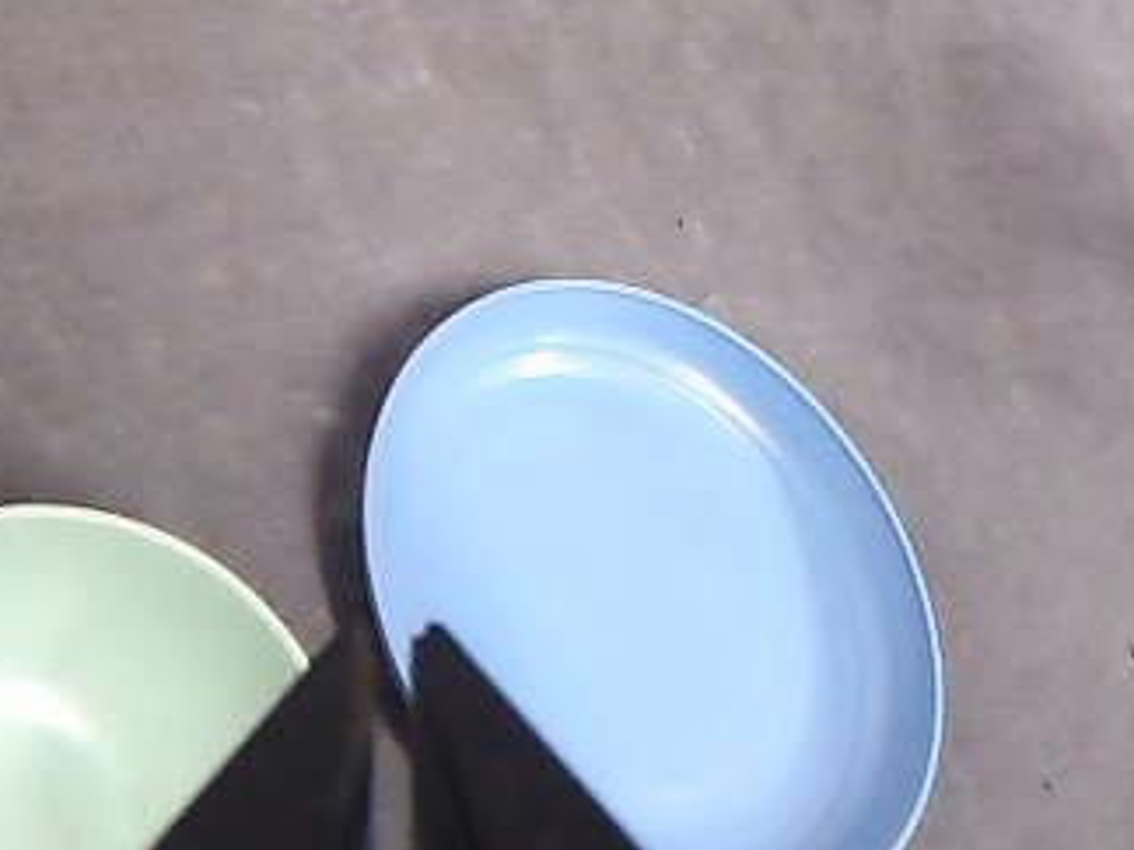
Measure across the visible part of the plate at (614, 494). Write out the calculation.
Physical span ~ 20.0 cm
Edge pixels: (400, 376), (930, 778)
Span in the image = sqrt((930 - 400)**2 + (778 - 376)**2) = 665 px
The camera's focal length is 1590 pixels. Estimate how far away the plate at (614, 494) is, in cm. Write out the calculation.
Depth = focal length * physical span / span in the image = 1590 * 20.0 / 665 = 47.8 cm
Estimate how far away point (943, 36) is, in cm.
74.1
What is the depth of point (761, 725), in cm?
48.2
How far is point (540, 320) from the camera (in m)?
0.514
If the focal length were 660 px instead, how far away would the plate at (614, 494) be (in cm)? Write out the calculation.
Depth = focal length * physical span / span in the image = 660 * 20.0 / 665 = 19.8 cm
